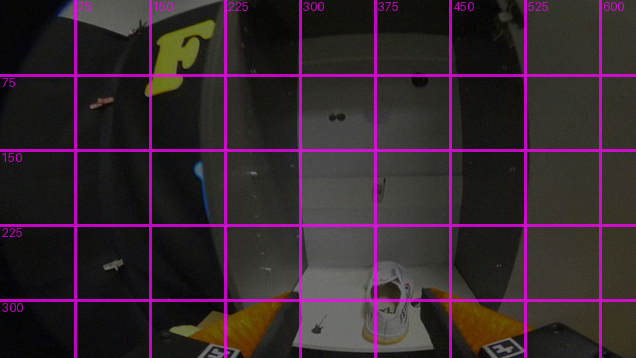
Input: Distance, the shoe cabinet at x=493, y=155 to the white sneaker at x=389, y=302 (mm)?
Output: 306
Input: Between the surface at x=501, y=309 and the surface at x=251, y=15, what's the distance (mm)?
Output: 585
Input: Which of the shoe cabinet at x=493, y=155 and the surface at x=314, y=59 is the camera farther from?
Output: surface at x=314, y=59
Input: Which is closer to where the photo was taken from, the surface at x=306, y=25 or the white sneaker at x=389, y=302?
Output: white sneaker at x=389, y=302
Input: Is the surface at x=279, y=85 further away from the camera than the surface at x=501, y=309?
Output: yes
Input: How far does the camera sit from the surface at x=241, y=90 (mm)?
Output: 296
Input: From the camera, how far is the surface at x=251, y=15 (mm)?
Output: 284
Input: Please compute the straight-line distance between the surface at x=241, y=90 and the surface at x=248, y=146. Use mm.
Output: 85
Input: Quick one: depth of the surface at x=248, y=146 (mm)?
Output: 322
